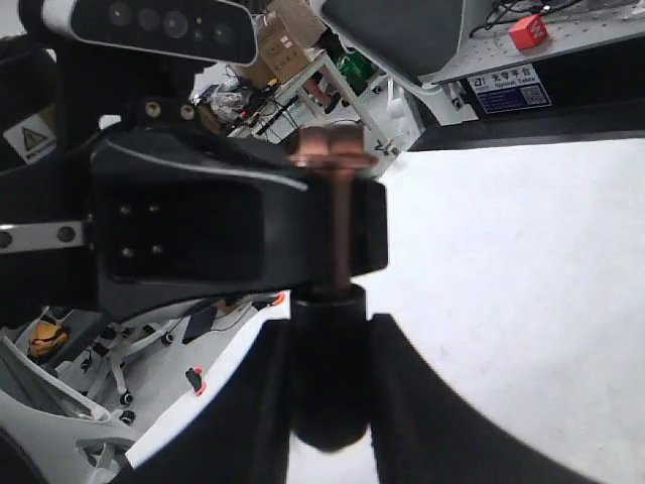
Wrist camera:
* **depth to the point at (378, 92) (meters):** 2.401
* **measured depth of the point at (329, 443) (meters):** 0.105
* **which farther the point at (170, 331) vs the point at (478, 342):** point at (170, 331)
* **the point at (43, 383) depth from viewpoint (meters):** 1.180
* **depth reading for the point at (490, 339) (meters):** 0.406
